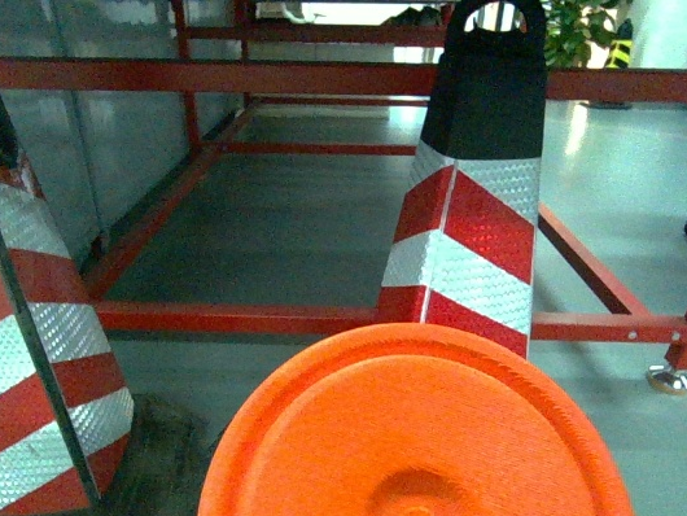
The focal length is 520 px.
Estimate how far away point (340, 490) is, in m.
0.061
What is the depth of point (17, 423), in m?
0.570
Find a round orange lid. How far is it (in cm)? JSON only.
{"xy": [407, 476], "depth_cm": 6.2}
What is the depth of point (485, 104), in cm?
49.6
